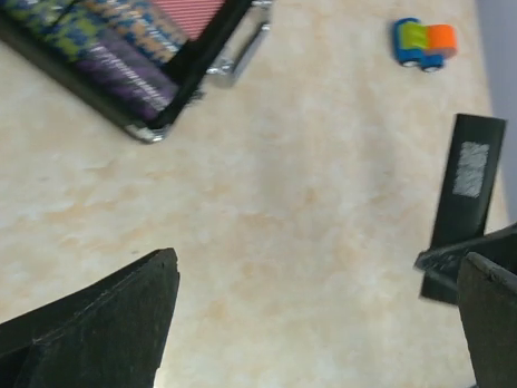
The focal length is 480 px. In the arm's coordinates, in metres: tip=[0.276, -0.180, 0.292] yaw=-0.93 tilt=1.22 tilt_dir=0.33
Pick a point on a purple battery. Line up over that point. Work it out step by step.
Purple battery: at (113, 62)
Spot straight below the gripper: (70, 295)
Error right in the picture: about -0.003 m
Error up in the picture: about 0.168 m
Picture right, in the arm's axes = (cos(yaw), sin(yaw)) = (cos(-0.93), sin(-0.93)) = (0.598, -0.802)
Picture up, in the arm's axes = (-sin(yaw), cos(yaw)) = (0.802, 0.598)
Move = error right * picture right + error up * picture up = -0.003 * (0.598, -0.802) + 0.168 * (0.802, 0.598) = (0.133, 0.103) m
Target = tip + move = (0.276, -0.180) + (0.133, 0.103) = (0.409, -0.077) m
Length of the move = sqrt(0.133^2 + 0.103^2) = 0.168 m
Lined up to begin with (within 0.02 m)? 0.168 >= 0.02, so no
